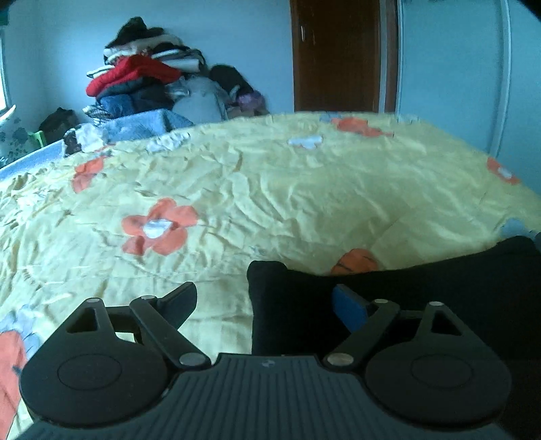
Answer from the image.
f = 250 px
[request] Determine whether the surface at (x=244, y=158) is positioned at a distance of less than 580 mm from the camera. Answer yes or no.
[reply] yes
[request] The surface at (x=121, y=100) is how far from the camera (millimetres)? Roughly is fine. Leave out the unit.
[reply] 1283
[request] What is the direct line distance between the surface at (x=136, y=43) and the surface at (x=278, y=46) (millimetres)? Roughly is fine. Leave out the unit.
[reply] 1239
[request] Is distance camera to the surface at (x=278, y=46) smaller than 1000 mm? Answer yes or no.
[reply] no
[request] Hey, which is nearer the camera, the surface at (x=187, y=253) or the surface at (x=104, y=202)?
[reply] surface at (x=187, y=253)
